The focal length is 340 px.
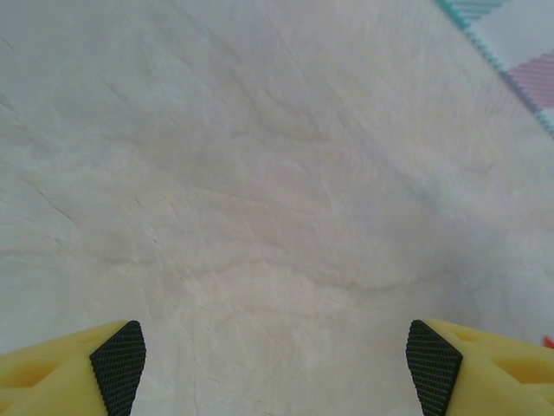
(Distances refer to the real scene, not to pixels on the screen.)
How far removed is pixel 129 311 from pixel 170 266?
0.037m

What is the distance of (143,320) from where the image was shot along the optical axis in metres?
0.220

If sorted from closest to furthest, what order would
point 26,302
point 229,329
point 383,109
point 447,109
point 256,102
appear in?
point 26,302, point 229,329, point 256,102, point 383,109, point 447,109

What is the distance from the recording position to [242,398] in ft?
0.797

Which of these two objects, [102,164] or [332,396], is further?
[332,396]

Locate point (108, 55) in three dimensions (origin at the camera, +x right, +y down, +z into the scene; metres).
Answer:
(-0.110, -0.103, 0.226)

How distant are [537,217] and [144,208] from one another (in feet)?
1.572

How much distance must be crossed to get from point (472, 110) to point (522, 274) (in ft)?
0.682

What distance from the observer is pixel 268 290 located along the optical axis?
0.855 feet

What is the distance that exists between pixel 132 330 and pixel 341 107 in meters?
0.274

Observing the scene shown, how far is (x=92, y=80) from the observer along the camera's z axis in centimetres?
22.0

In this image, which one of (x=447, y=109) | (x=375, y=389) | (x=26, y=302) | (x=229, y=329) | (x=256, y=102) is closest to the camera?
(x=26, y=302)

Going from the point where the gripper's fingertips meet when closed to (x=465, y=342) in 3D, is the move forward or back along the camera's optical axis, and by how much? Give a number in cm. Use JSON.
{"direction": "back", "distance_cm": 2.0}

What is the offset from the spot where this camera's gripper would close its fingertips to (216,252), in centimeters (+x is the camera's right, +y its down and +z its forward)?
(-4.1, -0.4, 15.3)

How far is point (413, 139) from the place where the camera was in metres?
0.347

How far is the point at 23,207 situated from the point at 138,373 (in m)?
0.160

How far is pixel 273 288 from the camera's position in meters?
0.262

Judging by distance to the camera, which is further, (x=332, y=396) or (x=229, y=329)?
(x=332, y=396)

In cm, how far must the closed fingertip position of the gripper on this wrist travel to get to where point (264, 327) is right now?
17.2

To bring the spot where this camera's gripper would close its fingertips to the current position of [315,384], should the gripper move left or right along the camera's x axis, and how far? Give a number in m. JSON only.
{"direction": "right", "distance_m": 0.034}

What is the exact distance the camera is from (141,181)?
228 millimetres

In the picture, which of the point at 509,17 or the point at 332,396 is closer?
the point at 332,396

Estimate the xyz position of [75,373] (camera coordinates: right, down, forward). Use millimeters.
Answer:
(-37, 31, 63)

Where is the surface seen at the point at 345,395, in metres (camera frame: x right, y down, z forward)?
(0.062, 0.156, 0.282)

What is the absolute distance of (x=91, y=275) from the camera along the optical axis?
0.209m

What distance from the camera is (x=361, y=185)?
311 mm

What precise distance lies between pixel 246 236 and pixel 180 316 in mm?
73
